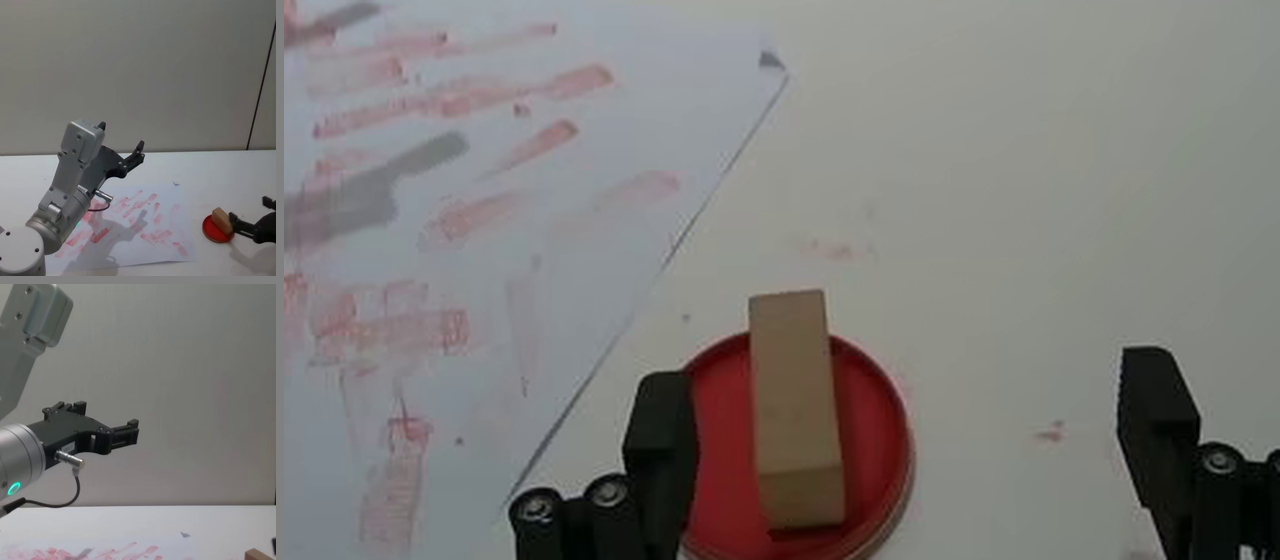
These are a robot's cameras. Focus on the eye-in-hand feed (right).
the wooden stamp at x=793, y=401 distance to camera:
0.225 metres
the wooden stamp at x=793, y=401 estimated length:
0.054 metres
